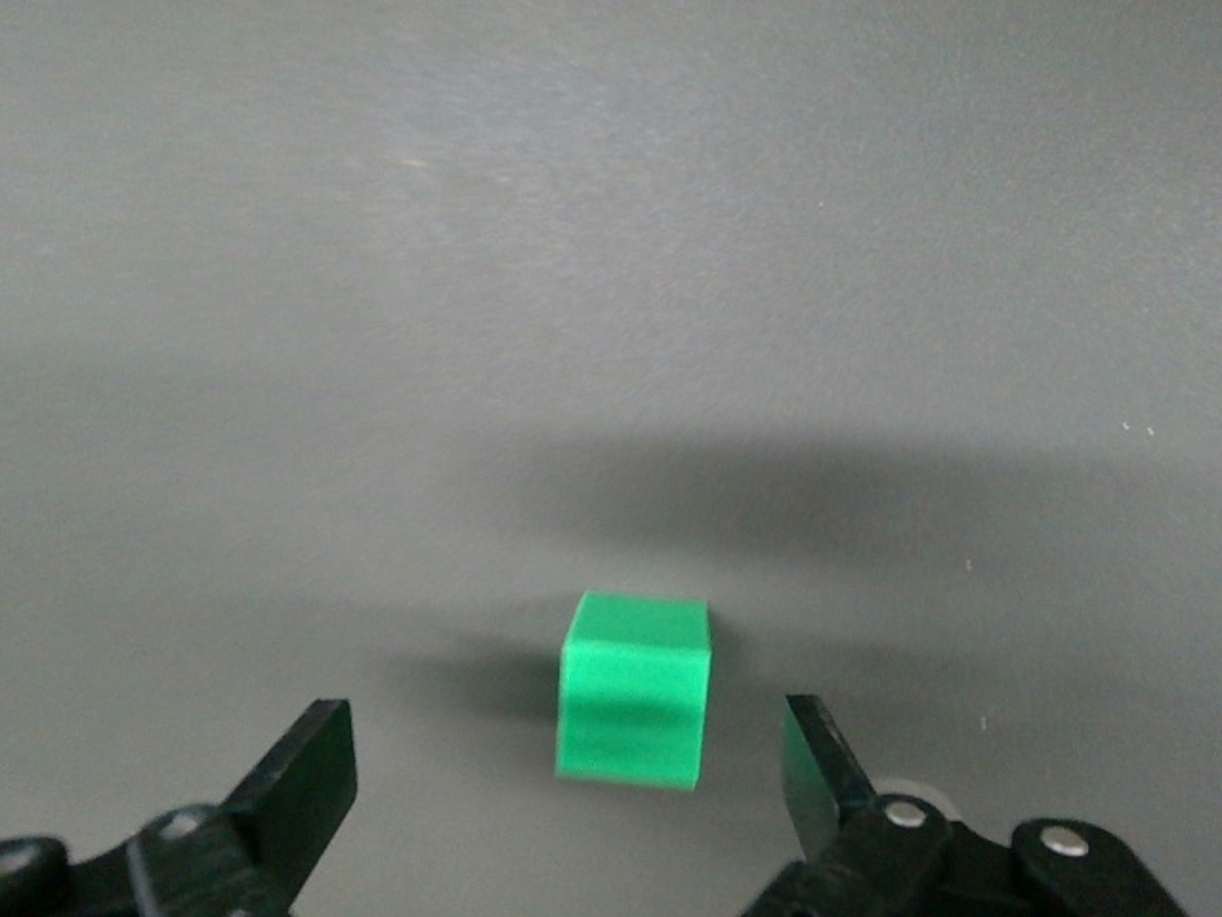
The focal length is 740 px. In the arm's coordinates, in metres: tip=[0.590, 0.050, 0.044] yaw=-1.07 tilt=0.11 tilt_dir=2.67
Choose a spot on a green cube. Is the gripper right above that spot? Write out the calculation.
Green cube: at (638, 654)
Where the gripper would land: (578, 718)
Error right in the picture ≈ 0.014 m
Error up in the picture ≈ 0.017 m
Picture right, in the arm's axes = (cos(yaw), sin(yaw)) = (cos(-1.07), sin(-1.07)) = (0.480, -0.877)
Picture up, in the arm's axes = (-sin(yaw), cos(yaw)) = (0.877, 0.480)
Move = error right · picture right + error up · picture up = 0.014 · (0.480, -0.877) + 0.017 · (0.877, 0.480) = (0.022, -0.004) m
Goal = tip + move = (0.590, 0.050) + (0.022, -0.004) = (0.612, 0.046) m
Distance to move = √(0.022² + (-0.004)²) = 0.022 m
Lined up (within 0.02 m)? 0.022 ≥ 0.02, so no
